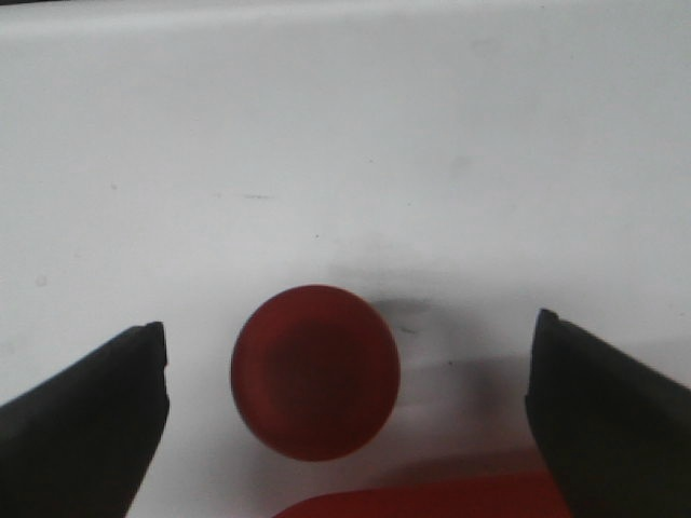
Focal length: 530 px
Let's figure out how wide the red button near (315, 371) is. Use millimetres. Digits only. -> 38
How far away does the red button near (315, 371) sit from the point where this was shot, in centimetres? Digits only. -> 11.9
